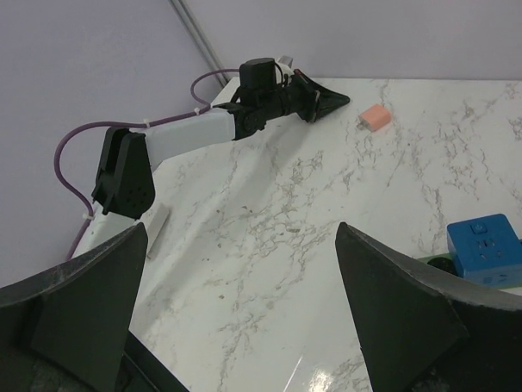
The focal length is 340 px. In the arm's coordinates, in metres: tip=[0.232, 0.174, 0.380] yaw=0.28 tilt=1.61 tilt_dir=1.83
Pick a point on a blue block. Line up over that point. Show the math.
Blue block: at (484, 245)
Where the gripper would land: below the image
Gap right in the image ~ 0.154 m
Gap up in the image ~ 0.109 m
Image right, in the arm's axes = (cos(yaw), sin(yaw)) = (cos(0.28), sin(0.28)) = (0.961, 0.276)
Image up, in the arm's axes = (-sin(yaw), cos(yaw)) = (-0.276, 0.961)
Move = gap right * image right + gap up * image up = 0.154 * (0.961, 0.276) + 0.109 * (-0.276, 0.961) = (0.118, 0.147) m
Target = tip + move = (0.232, 0.174) + (0.118, 0.147) = (0.350, 0.321) m
Distance to move = sqrt(0.118**2 + 0.147**2) = 0.189 m
Lined up to begin with (within 0.02 m)? 0.189 >= 0.02, so no
